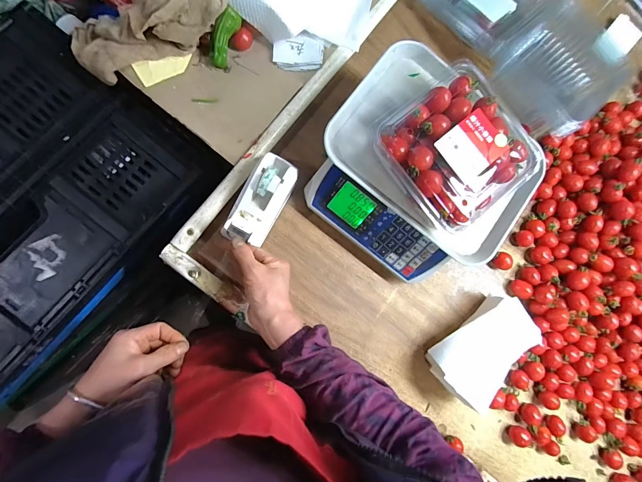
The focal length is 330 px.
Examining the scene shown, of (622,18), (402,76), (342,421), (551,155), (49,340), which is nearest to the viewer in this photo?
(342,421)

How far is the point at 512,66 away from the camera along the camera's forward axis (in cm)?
57.5

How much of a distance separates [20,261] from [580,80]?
1.019 m

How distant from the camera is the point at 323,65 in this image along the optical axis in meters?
0.531

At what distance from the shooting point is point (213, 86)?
51.8 cm

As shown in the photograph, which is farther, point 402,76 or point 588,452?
point 588,452

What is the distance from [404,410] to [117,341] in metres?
0.322

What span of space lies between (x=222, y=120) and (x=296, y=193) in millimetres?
159

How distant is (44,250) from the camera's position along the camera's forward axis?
0.528m

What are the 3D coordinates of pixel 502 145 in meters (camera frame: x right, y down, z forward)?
(0.218, -0.115, 0.395)

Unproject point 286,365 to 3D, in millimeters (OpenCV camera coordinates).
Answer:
(-38, 138, 365)

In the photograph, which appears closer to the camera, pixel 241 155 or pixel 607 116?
pixel 241 155

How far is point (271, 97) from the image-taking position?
521mm

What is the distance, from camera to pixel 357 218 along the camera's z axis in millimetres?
492

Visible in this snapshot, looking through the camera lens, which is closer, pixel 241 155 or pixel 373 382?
pixel 373 382

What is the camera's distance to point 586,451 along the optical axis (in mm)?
577

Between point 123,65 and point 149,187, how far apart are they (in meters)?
0.185

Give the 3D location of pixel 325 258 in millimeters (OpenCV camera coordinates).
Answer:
(7, 28, 528)

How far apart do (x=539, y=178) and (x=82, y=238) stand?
70.9 cm

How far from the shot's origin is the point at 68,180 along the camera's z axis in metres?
0.534

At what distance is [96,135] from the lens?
55.0 centimetres

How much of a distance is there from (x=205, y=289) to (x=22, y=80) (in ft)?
1.551

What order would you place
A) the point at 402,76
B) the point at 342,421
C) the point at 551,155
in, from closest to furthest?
1. the point at 342,421
2. the point at 402,76
3. the point at 551,155
